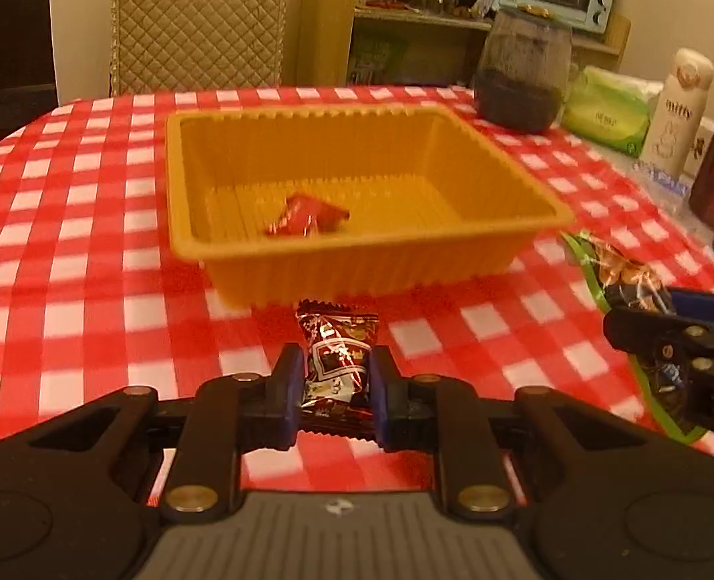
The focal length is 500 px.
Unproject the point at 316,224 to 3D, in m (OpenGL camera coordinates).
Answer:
(-0.029, 0.048, -0.364)

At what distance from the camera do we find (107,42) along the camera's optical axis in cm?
114.9

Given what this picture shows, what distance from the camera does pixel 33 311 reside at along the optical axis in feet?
0.93

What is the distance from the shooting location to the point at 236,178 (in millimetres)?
431

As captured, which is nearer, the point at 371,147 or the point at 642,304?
the point at 642,304

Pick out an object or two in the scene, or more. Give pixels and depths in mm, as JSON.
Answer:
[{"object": "brown candy", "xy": [335, 347], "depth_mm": 159}, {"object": "orange tray", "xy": [485, 240], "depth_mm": 332}, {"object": "checked tablecloth", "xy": [18, 280], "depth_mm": 298}]

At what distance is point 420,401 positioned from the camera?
0.10 meters

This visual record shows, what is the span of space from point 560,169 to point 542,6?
0.94 m

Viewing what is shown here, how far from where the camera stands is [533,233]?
34.5 centimetres

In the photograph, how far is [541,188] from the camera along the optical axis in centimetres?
36.7

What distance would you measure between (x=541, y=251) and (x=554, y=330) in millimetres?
97

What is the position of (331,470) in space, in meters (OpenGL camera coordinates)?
(-0.012, -0.093, -0.245)

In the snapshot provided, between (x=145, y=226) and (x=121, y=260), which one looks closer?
(x=121, y=260)

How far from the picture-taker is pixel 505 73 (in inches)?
23.33

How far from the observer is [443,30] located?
1425 mm

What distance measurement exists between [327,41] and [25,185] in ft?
3.04

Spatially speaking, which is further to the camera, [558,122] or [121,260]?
[558,122]

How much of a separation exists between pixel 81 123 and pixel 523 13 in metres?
0.58
